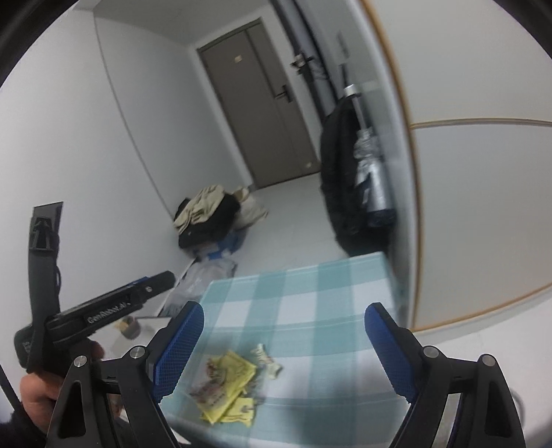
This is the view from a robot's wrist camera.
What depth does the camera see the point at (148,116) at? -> 133.4 centimeters
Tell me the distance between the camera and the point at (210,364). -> 32.2 centimeters
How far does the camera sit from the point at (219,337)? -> 39.9 centimeters
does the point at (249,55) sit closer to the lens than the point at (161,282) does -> No
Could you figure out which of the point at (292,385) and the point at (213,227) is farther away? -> The point at (213,227)
